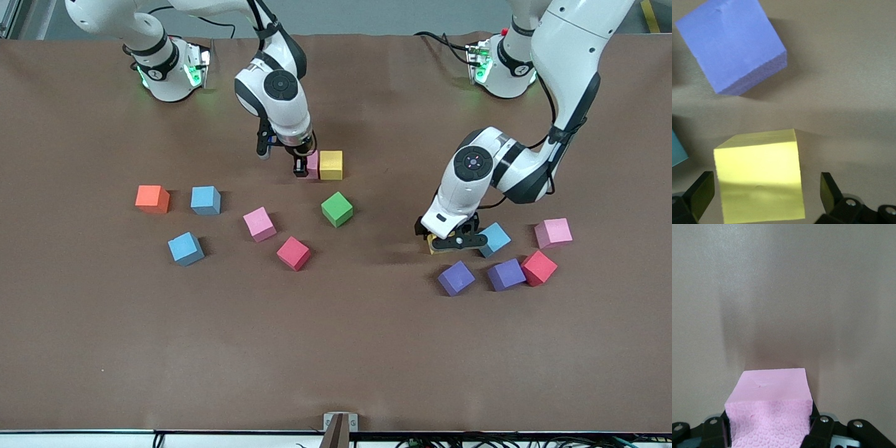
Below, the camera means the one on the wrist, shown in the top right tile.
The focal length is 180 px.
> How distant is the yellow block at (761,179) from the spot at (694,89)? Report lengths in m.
0.123 m.
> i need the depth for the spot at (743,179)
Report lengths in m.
0.131 m.
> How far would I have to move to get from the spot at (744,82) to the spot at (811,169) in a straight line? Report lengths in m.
0.114 m.
